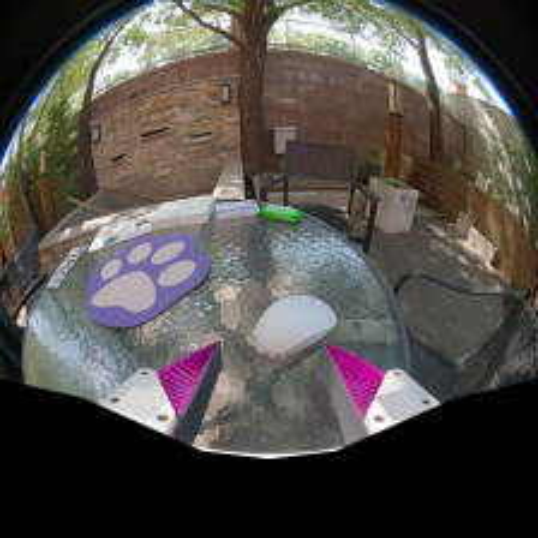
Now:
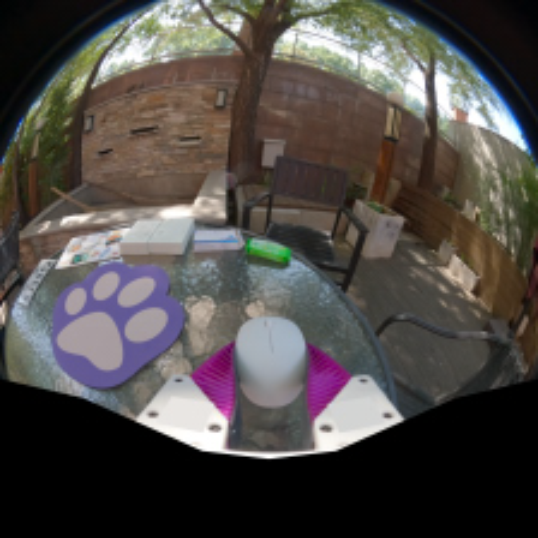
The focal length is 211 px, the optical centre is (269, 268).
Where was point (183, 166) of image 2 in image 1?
[198, 162]
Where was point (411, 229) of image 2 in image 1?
[428, 203]
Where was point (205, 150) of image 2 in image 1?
[217, 143]
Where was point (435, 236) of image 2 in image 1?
[452, 209]
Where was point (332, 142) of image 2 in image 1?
[341, 124]
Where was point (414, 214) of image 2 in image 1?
[429, 188]
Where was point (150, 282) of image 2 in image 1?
[179, 244]
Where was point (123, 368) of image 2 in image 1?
[155, 306]
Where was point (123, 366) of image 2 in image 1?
[155, 304]
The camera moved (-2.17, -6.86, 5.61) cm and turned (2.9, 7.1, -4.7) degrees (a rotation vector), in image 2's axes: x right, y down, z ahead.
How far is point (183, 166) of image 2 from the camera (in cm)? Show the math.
Match in image 1: (198, 162)
Lens distortion: too large to triangulate
Depth by eye ~ 260.8 cm
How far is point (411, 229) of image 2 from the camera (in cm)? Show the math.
Match in image 1: (428, 203)
Lens distortion: too large to triangulate
Depth by eye ~ 322.5 cm
